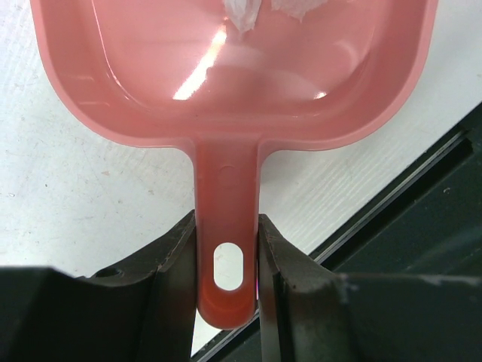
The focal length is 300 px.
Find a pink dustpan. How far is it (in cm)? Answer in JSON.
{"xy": [154, 73], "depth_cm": 13.7}
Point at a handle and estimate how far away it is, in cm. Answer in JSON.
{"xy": [227, 164], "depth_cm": 11.4}
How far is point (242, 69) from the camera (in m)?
0.14
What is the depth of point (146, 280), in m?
0.06
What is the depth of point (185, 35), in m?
0.13
